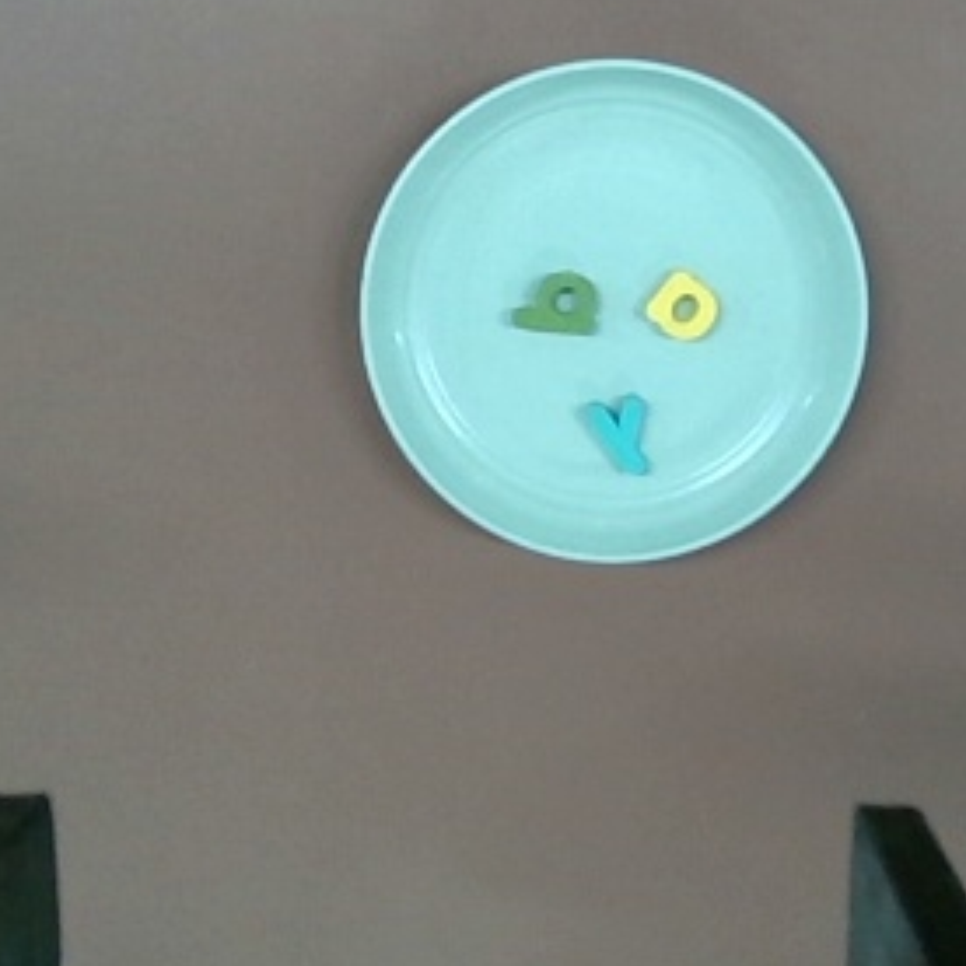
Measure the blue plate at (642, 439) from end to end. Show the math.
Physical size ≈ 19.8 cm
Endpoints: (362, 311), (866, 311)
Apparent size = 866 - 362 = 504 px
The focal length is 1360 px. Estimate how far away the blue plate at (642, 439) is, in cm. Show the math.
Depth = focal length · physical size / apparent size = 1360 · 19.8 / 504 = 53.4 cm
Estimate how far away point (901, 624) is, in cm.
57.0
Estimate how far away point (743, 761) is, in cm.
58.2
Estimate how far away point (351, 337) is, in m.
0.56
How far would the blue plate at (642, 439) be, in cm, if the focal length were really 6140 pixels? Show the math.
Depth = focal length · physical size / apparent size = 6140 · 19.8 / 504 = 241.2 cm
